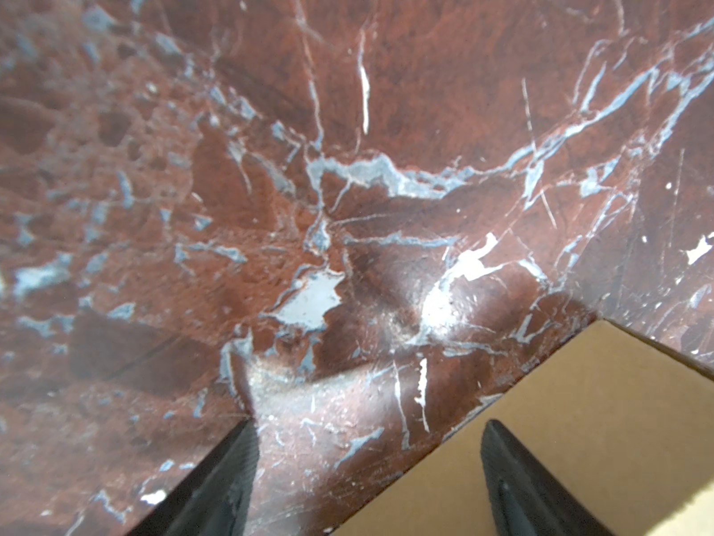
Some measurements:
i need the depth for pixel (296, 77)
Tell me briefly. The picture puts pixel (296, 77) at a depth of 7.0 cm.
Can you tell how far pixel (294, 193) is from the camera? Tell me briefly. The range from the camera to pixel (294, 193) is 7.8 cm.
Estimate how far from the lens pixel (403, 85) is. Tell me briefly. From the lens, pixel (403, 85) is about 7.5 cm away.
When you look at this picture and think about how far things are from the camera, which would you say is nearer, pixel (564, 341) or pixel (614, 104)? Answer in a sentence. Comparing pixel (564, 341) with pixel (614, 104), the nearer to the camera is pixel (614, 104).
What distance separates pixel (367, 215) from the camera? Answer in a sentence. As far as I can tell, pixel (367, 215) is 8.4 cm from the camera.
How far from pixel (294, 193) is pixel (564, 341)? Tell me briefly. Going straight from pixel (564, 341) to pixel (294, 193) covers 11.5 cm.
